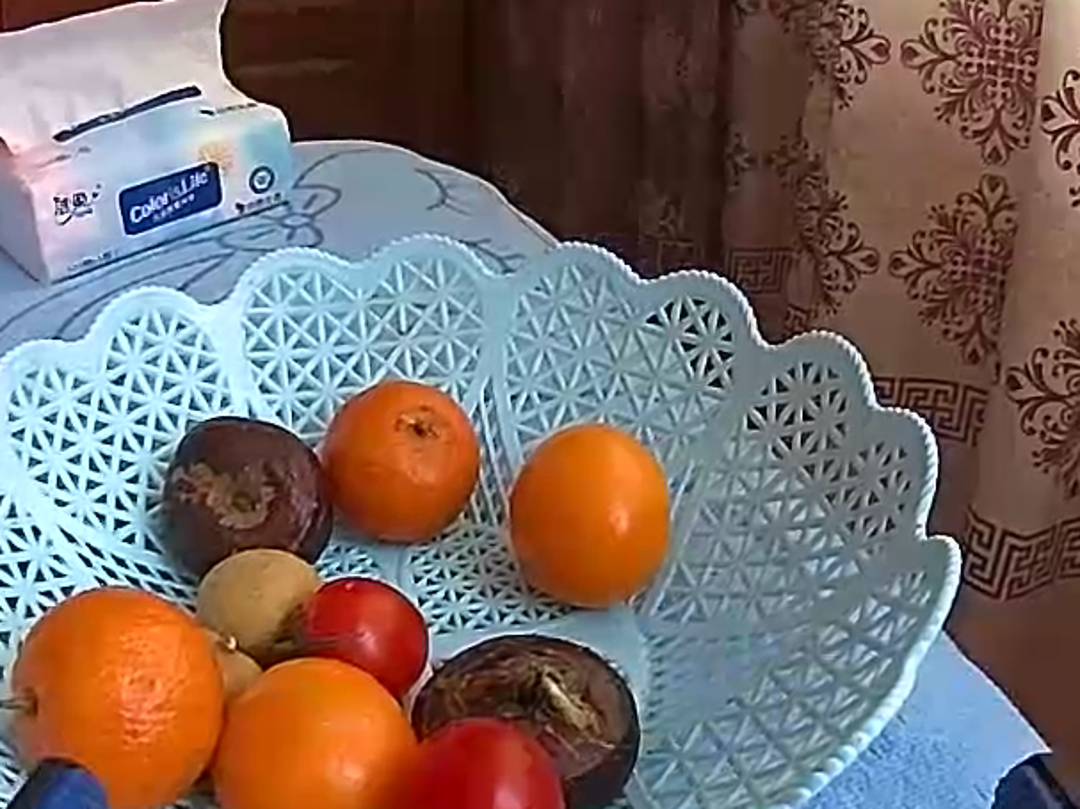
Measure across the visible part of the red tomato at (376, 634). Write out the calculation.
Real size ~ 2.6 cm
Edges: (306, 601), (425, 657)
Apparent size = sqrt((425 - 306)**2 + (657 - 601)**2) = 132 px
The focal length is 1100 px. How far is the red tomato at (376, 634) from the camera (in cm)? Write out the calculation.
Depth = focal length * real size / apparent size = 1100 * 2.6 / 132 = 21.7 cm
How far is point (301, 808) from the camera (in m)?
0.17
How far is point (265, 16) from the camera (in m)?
1.31
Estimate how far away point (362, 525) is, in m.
0.26
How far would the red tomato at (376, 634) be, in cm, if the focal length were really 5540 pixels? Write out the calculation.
Depth = focal length * real size / apparent size = 5540 * 2.6 / 132 = 109.1 cm
